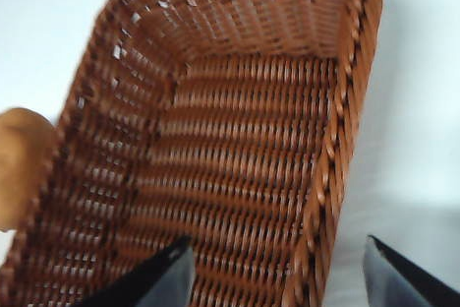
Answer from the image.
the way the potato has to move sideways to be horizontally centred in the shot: right.
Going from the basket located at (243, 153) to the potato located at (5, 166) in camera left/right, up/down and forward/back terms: 154 mm to the left, 8 mm down and 8 mm forward.
